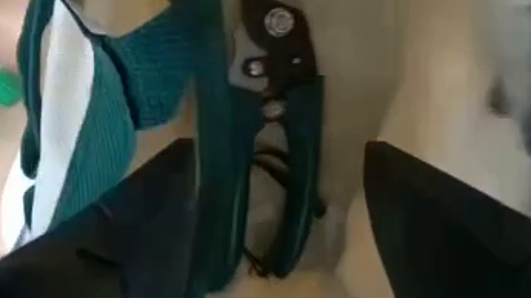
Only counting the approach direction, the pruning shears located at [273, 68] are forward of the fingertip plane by 0.120 m.
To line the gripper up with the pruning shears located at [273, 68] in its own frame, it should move 0.005 m to the right and 0.020 m down.
